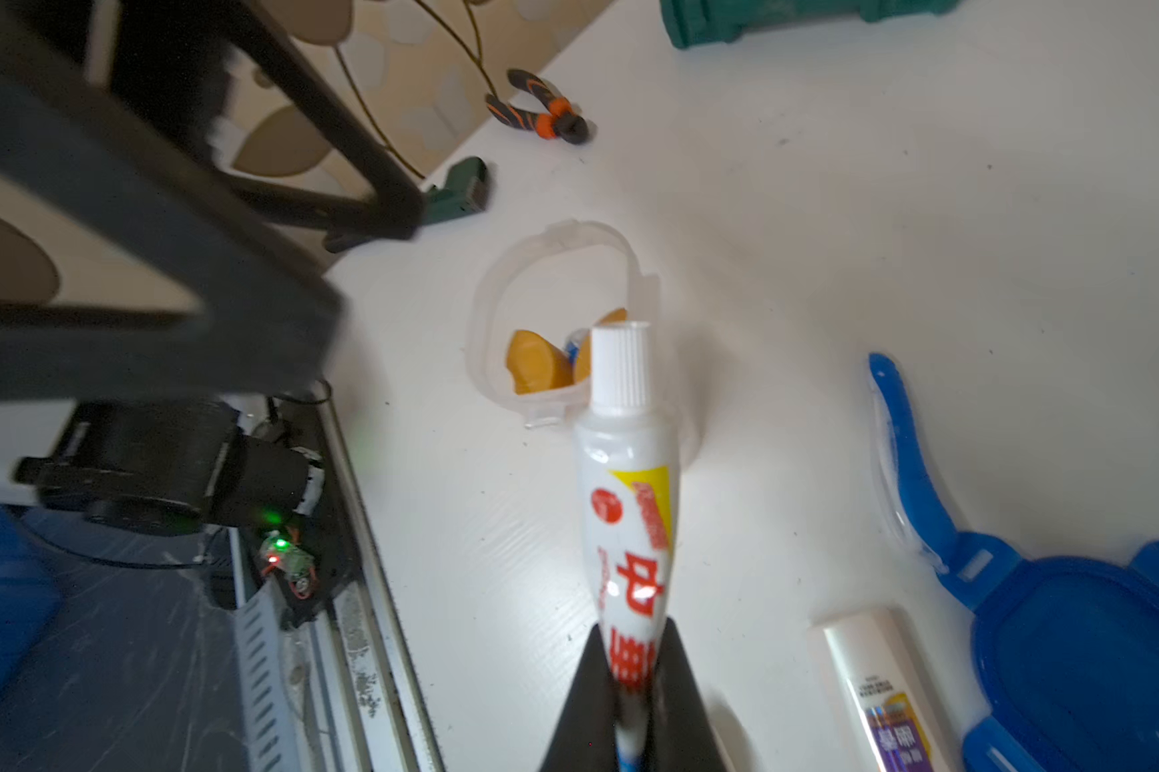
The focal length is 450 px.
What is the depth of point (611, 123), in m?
0.418
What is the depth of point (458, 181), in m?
0.442
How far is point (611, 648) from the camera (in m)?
0.074
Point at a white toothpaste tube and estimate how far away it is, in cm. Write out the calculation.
Location: (625, 500)
Edges: (586, 564), (673, 556)
Apparent span = sqrt((673 - 586)**2 + (564 - 556)**2) = 87 px
Real span ~ 1.4 cm
Distance from the camera = focal length * real span / apparent span = 450 * 1.4 / 87 = 7.2 cm
